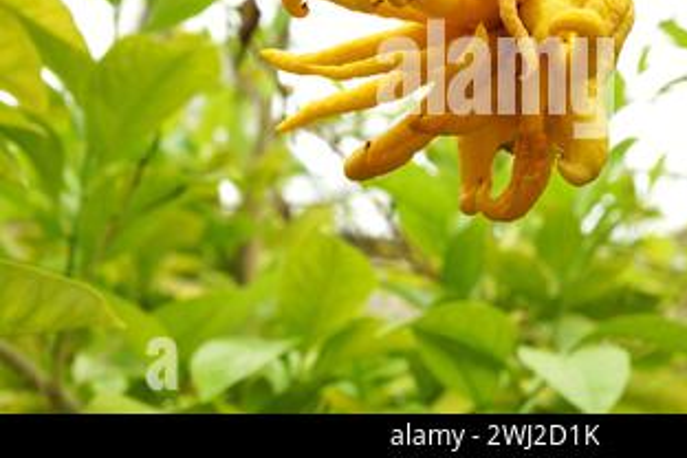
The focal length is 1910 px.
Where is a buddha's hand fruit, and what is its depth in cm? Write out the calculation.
Position in the image: (470, 45)
Endpoints: (276, 67), (624, 40)
Apparent size = √((624 − 276)² + (67 − 40)²) = 349 px
Physical size ≈ 13.9 cm
Depth = focal length × physical size ÷ apparent size = 1910 × 13.9 ÷ 349 = 76.1 cm
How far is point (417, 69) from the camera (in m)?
0.760
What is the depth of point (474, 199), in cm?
77.5
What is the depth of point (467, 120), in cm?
75.3
